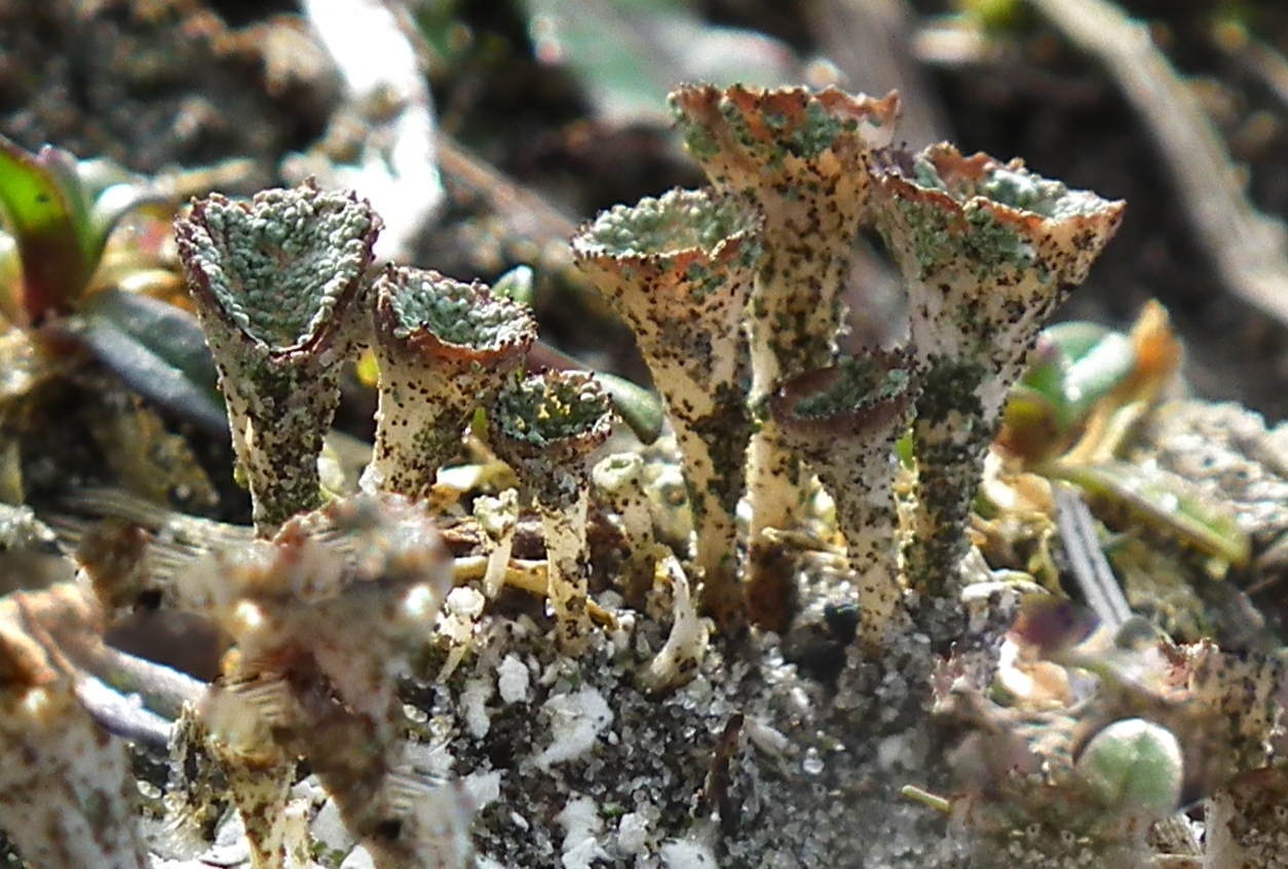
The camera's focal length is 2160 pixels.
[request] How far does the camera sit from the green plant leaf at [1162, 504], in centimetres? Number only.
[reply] 7.2
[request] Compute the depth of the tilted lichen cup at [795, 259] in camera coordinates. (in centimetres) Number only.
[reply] 6.1
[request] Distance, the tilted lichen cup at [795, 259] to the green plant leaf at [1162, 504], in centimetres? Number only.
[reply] 1.8
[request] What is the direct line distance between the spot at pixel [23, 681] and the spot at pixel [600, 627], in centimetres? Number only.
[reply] 1.9
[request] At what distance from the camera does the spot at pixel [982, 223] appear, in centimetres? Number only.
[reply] 5.6
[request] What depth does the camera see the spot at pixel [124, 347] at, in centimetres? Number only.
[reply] 7.0
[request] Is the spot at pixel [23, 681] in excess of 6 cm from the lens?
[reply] no
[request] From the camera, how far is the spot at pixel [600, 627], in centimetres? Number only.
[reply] 6.3
